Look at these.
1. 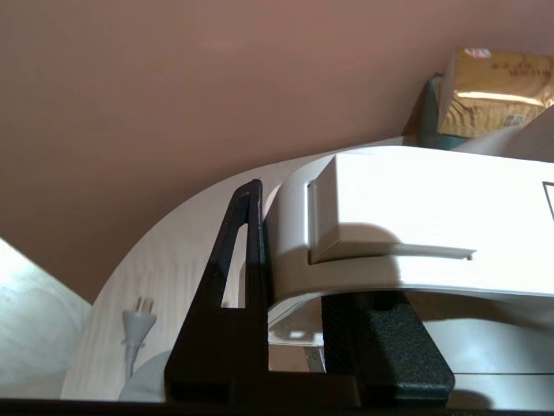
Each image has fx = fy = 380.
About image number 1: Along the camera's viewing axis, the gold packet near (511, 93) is 0.423 metres out.
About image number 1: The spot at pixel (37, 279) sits 1.370 metres from the camera.
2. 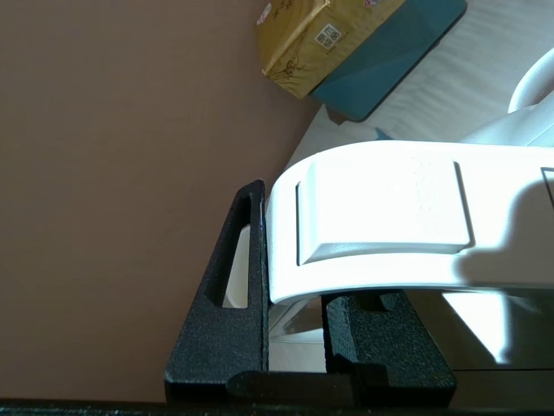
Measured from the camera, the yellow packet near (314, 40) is 0.371 metres away.
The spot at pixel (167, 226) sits 0.540 metres from the camera.
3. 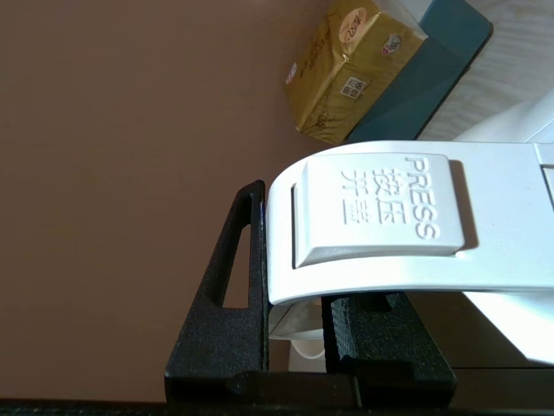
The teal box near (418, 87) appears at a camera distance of 0.431 metres.
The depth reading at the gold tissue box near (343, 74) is 0.375 metres.
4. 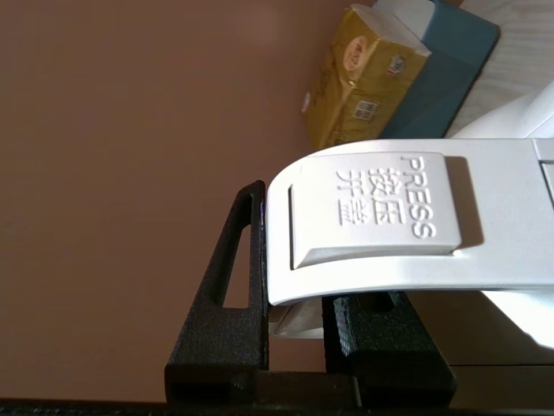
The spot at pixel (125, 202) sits 0.470 metres from the camera.
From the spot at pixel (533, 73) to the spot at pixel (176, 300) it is 0.501 metres.
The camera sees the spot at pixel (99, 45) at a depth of 0.412 metres.
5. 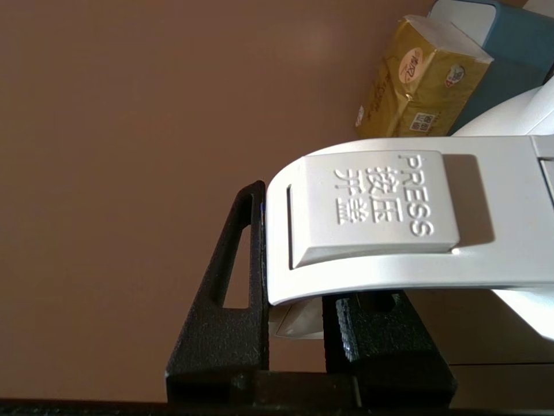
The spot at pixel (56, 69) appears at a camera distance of 0.416 metres.
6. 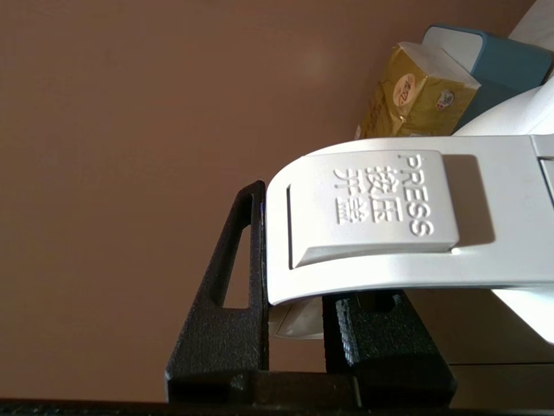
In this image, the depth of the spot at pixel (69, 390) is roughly 0.518 metres.
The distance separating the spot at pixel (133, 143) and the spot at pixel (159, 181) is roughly 0.058 metres.
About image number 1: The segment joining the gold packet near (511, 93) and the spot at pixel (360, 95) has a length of 0.181 metres.
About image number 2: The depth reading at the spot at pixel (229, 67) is 0.478 metres.
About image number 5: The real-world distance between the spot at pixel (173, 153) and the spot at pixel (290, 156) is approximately 0.154 metres.
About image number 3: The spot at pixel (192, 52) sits 0.438 metres from the camera.
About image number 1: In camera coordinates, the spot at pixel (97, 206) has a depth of 0.589 metres.
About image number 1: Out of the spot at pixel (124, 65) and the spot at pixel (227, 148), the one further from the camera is the spot at pixel (227, 148).
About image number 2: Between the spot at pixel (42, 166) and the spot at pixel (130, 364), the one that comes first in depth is the spot at pixel (42, 166).
